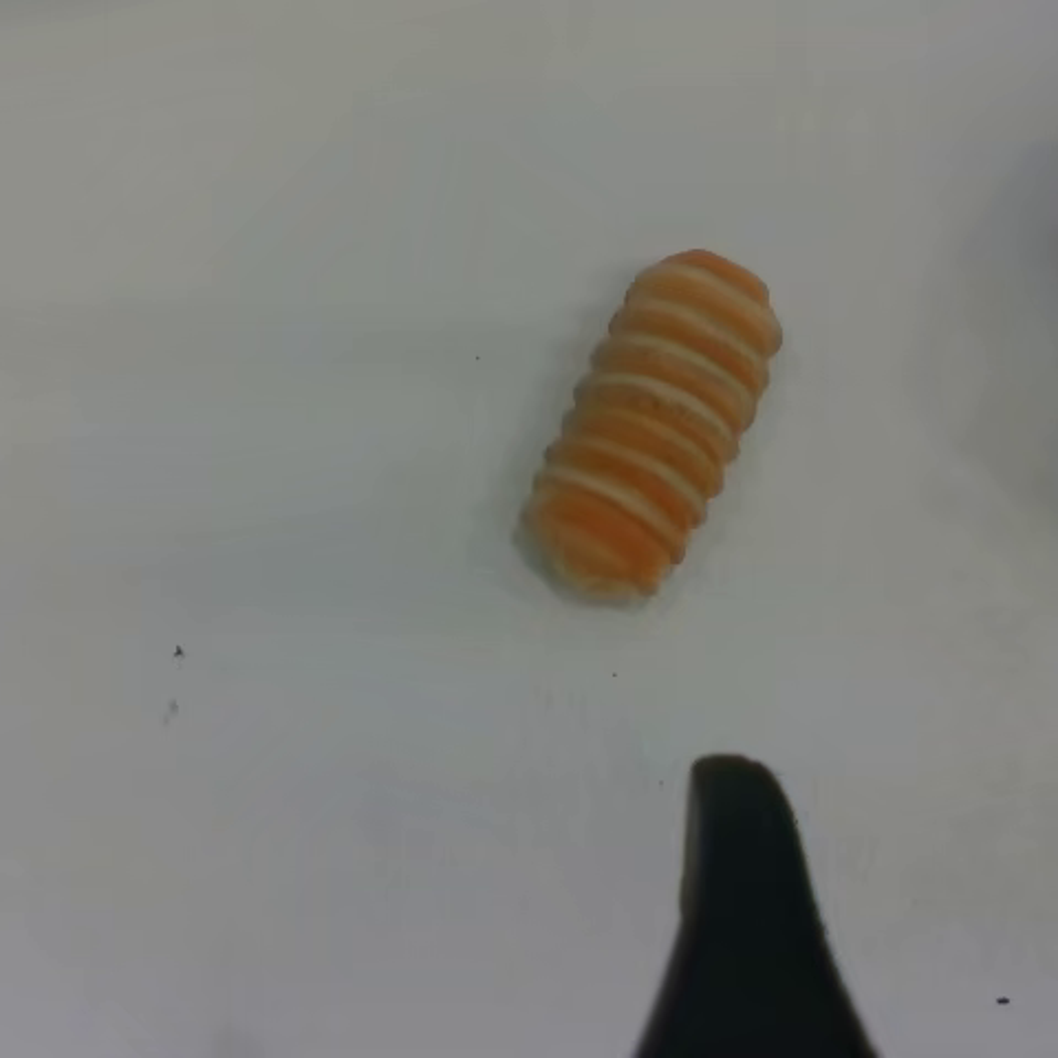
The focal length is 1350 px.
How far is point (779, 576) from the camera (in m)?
0.501
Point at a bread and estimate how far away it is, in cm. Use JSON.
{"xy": [653, 424], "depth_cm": 47.9}
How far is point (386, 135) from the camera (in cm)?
57.8
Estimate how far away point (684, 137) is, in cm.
58.8
